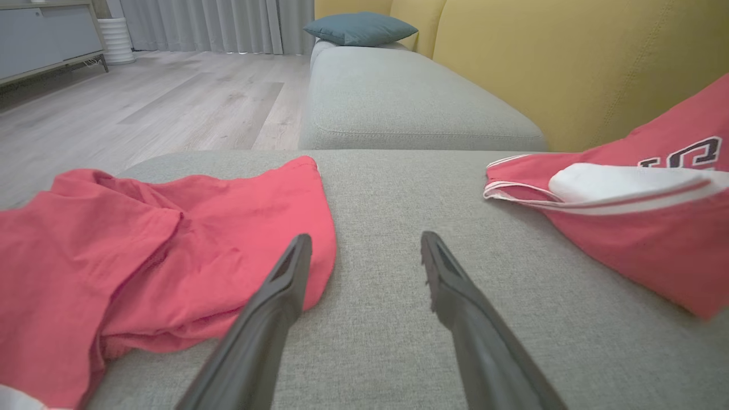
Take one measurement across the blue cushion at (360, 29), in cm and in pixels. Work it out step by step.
Real size ~ 64.9 cm
Opposite edges: (303, 29), (417, 29)
Apparent size = 417 - 303 = 114 px
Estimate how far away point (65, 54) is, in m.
1.783
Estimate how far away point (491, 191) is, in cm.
28.2
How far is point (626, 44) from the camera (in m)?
0.483
